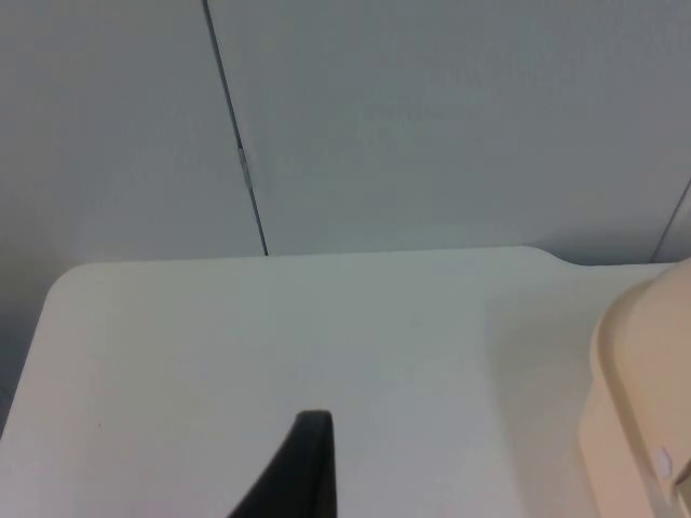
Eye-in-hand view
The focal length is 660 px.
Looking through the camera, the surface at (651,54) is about 49 centimeters away.
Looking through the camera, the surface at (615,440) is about 43 centimeters away.
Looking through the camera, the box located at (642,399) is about 40 centimeters away.
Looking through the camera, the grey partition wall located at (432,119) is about 54 centimeters away.
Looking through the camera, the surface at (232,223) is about 63 centimeters away.
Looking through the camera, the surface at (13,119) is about 53 centimeters away.
